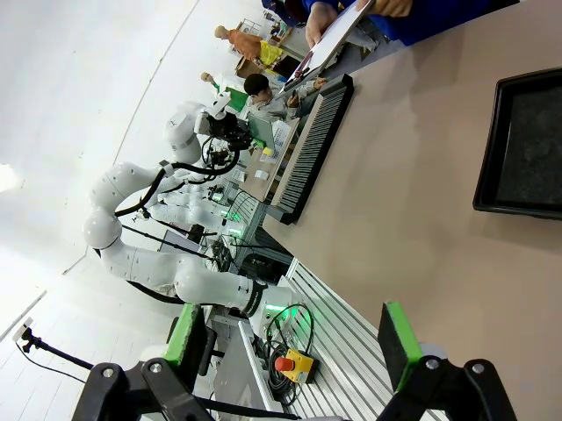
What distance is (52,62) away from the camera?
388.0 cm

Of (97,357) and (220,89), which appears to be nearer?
(97,357)

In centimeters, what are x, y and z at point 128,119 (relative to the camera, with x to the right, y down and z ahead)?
(-248.4, -157.7, 452.9)

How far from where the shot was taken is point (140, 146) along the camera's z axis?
467.9cm

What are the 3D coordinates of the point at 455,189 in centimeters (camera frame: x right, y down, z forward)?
(24.5, -4.0, 40.1)

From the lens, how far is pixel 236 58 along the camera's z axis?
4779 millimetres

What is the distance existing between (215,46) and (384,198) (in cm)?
513.0

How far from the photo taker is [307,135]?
1.057 meters

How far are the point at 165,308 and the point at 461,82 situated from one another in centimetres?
497.0

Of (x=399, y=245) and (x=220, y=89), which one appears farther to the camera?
(x=220, y=89)

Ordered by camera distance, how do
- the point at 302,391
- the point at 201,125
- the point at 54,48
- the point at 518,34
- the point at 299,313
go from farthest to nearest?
the point at 54,48 > the point at 299,313 > the point at 201,125 > the point at 302,391 > the point at 518,34

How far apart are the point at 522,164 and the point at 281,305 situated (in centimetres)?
86.0

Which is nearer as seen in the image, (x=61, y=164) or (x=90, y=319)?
(x=90, y=319)

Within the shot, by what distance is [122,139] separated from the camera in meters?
4.555

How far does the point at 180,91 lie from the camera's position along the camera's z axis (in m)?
4.671

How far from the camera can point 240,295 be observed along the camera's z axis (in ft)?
3.273

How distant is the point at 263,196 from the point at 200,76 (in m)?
3.580

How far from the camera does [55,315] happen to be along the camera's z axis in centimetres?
296.1

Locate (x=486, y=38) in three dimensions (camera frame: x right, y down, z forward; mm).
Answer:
(357, -313, 404)

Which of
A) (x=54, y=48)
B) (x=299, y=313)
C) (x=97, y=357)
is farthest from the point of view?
(x=54, y=48)

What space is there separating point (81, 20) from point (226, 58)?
278.9 cm

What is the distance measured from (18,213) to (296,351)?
573.0 cm

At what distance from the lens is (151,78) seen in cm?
448.6
